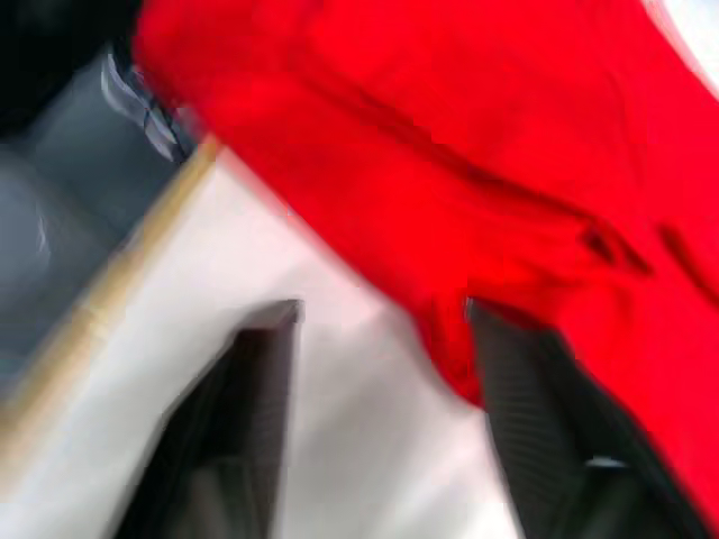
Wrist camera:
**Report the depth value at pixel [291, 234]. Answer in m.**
~0.112 m.

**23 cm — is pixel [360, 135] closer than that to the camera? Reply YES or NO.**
YES.

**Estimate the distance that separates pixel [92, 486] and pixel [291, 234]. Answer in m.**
~0.068 m.

